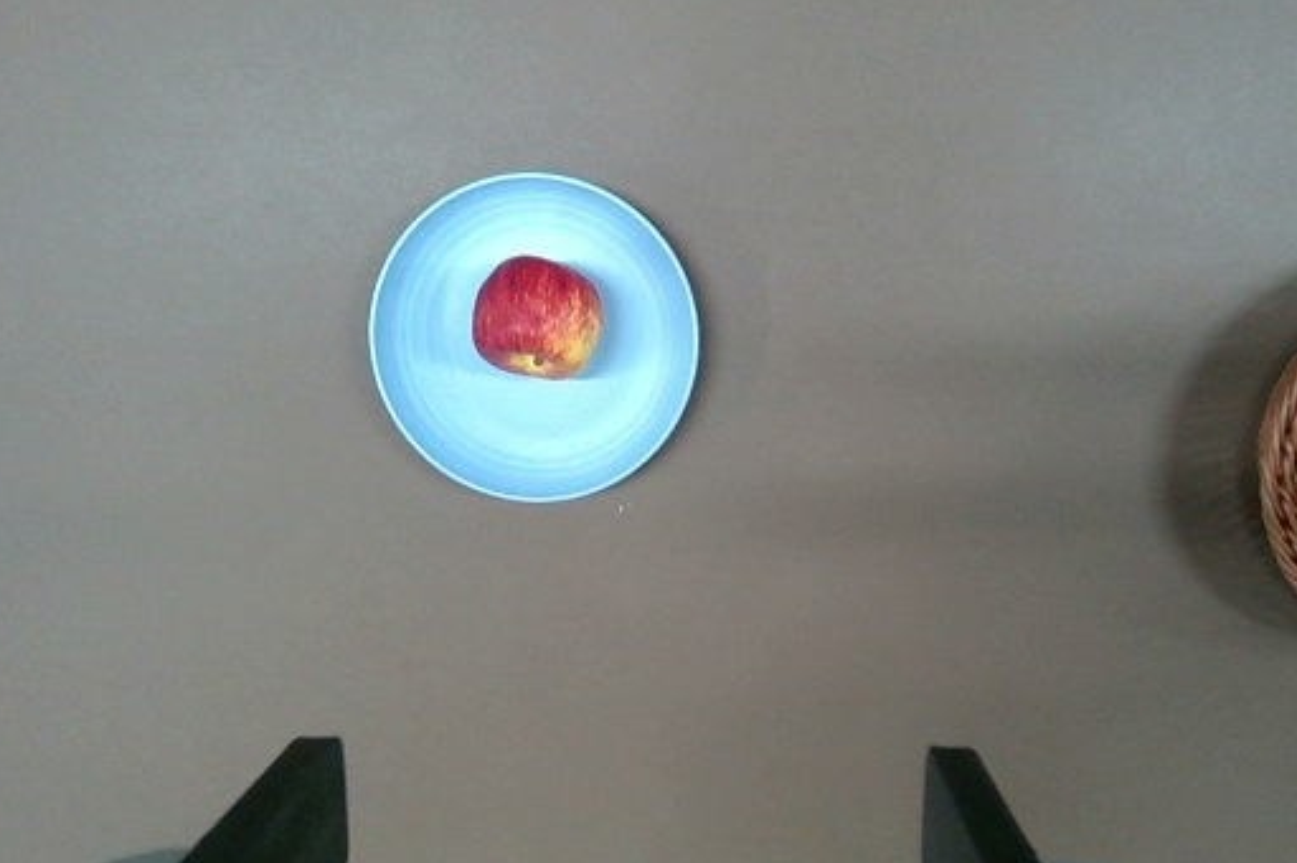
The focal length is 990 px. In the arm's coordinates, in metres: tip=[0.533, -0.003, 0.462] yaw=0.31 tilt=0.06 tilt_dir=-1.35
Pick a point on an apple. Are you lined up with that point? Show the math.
Apple: at (541, 318)
Going straight down, the gripper lands at: (686, 422)
Error right in the image: about -0.075 m
Error up in the image: about 0.070 m
Image right, in the arm's axes = (cos(yaw), sin(yaw)) = (cos(0.31), sin(0.31)) = (0.952, 0.305)
Image up, in the arm's axes = (-sin(yaw), cos(yaw)) = (-0.305, 0.952)
Move = error right * image right + error up * image up = -0.075 * (0.952, 0.305) + 0.070 * (-0.305, 0.952) = (-0.093, 0.044) m
New position = tip + move = (0.533, -0.003) + (-0.093, 0.044) = (0.440, 0.041) m
Distance to move = sqrt((-0.093)^2 + 0.044^2) = 0.103 m
Lined up (within 0.02 m)? 0.103 >= 0.02, so no
